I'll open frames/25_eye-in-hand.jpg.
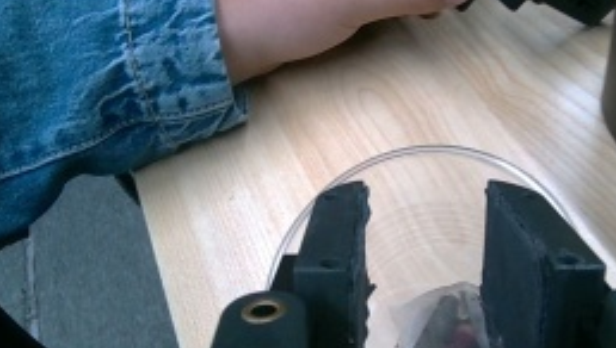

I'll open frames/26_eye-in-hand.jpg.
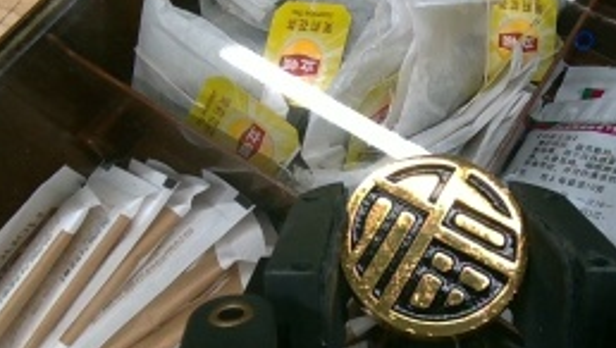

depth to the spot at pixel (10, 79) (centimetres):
15
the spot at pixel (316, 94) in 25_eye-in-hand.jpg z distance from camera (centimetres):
28
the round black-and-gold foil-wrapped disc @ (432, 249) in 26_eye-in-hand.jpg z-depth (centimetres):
8
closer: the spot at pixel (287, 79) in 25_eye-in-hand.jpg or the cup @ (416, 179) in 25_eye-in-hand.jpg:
cup @ (416, 179) in 25_eye-in-hand.jpg
